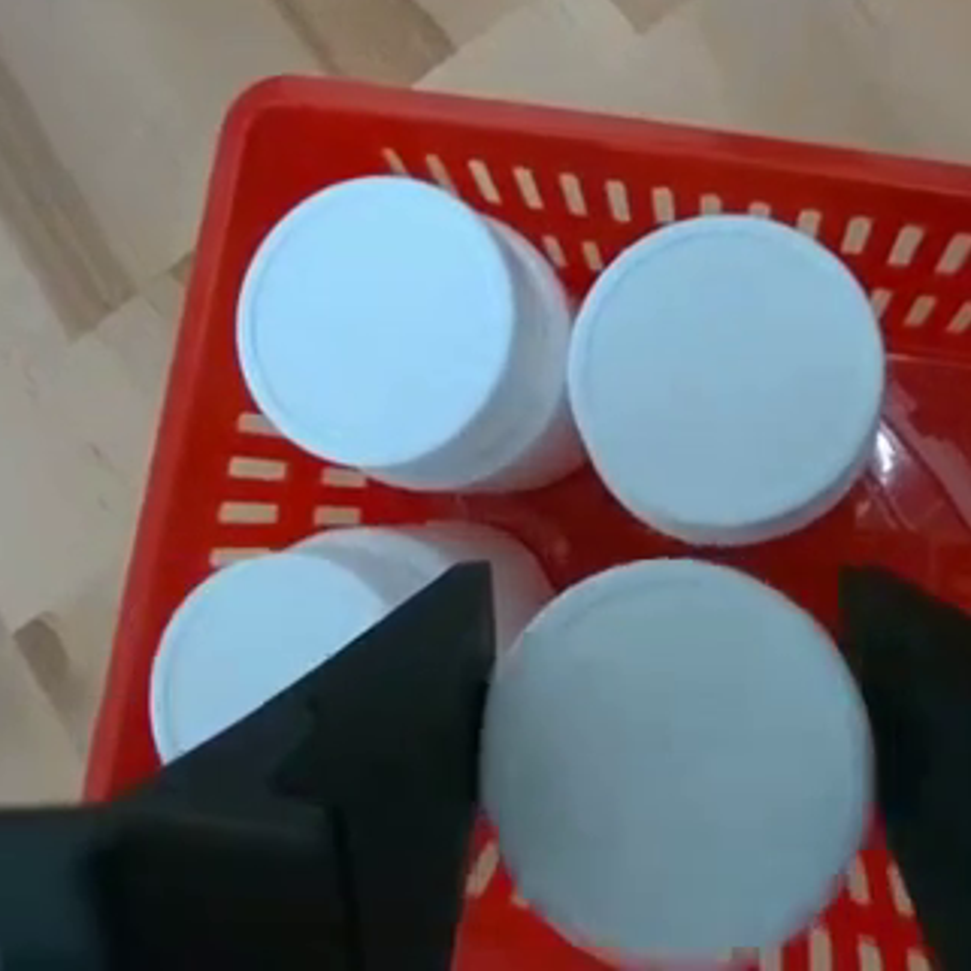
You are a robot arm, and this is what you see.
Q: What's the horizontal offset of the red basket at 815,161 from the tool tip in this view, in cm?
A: 2 centimeters right or so.
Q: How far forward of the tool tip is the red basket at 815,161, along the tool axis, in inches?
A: Looks like 1 inch.
